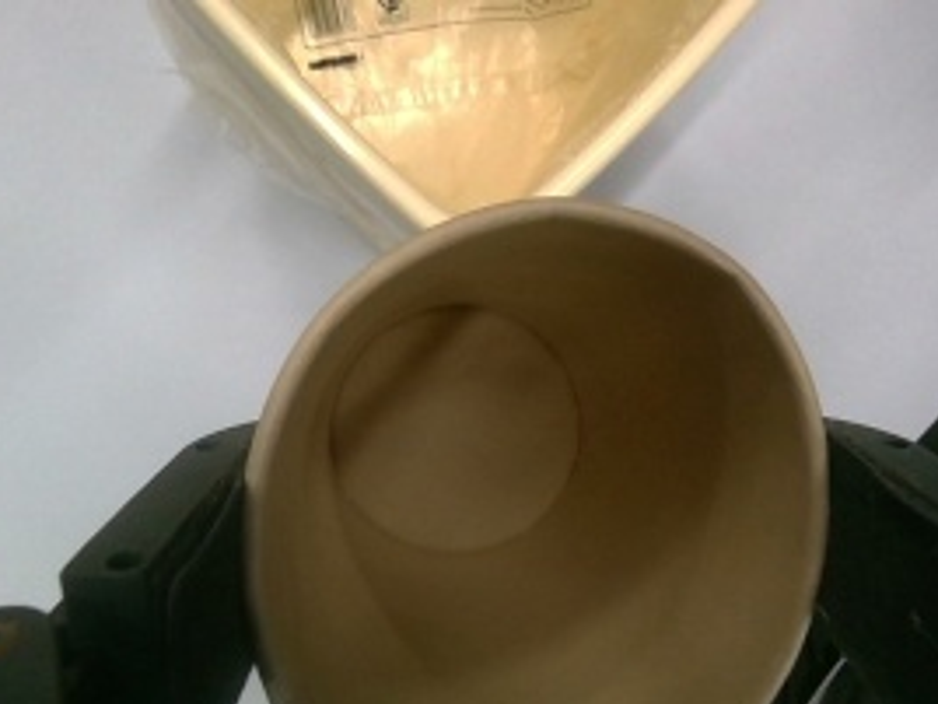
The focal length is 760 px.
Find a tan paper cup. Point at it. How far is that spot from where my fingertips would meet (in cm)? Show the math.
Where the fingertips would meet: at (534, 471), depth ≈ 11.4 cm
Tan paper cup: at (537, 460), depth ≈ 16.1 cm
Forward = object depth - fingertip depth = 16.1 - 11.4 = 4.7 cm
Right of the fingertips ≈ 0.5 cm
Down from the fingertips ≈ 0.1 cm
Total distance = √(forward² + right² + down²) = √(4.7² + 0.5² + 0.1²) = 4.7 cm
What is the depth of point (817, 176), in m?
0.393
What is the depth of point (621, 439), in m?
0.132
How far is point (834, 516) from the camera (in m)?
0.083
